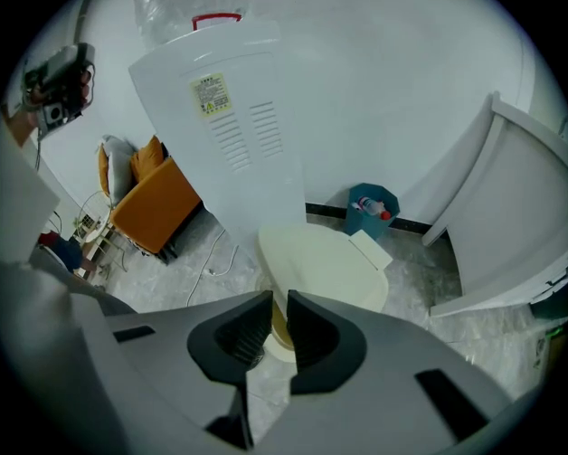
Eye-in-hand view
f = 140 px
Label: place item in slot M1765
Camera-wise, point <290, 141> or the small blue bin seen at <369, 208>, which is closer?
point <290, 141>

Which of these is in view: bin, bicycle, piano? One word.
Bin

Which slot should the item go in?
Slot M1765

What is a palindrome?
A palindrome is a word or phrase that reads the same forwards and backwards.

Which of the two, point <306, 161> or point <326, 194>, is further from the camera?
point <326, 194>

How far away from the viewer does point <201, 127> sit? Answer in centimetres. Just the number.
19.5

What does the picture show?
A wide-angle view from above a gripper shows a tall white panel with vents, a cream round-topped object, a bin and an orange seat in a room with a grey floor.

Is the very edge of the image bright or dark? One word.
Dark

Based on this photo, what's the distance between point <201, 127> and the small blue bin seen at <369, 208>? Answer in centimetres. Just the number.
60.4

